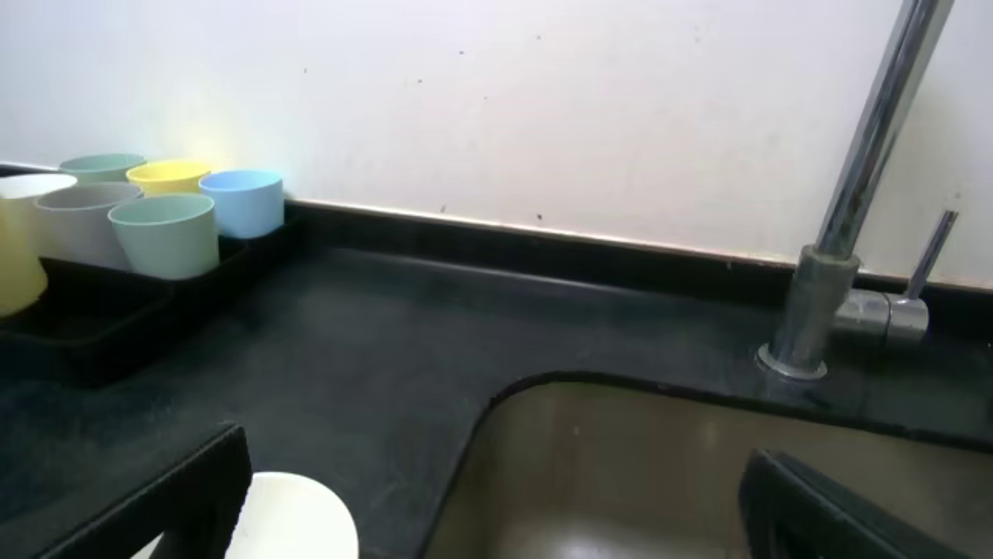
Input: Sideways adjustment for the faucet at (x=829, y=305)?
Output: Right by 228mm.
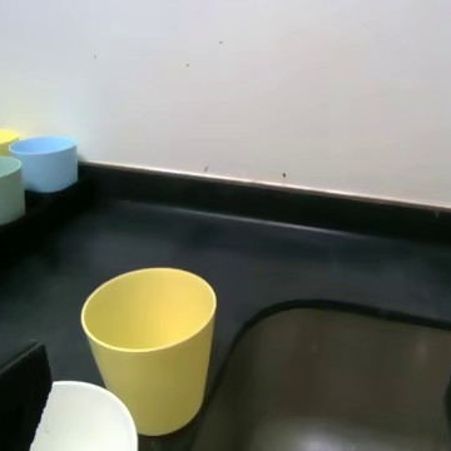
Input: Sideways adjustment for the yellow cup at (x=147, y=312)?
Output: Left by 72mm.
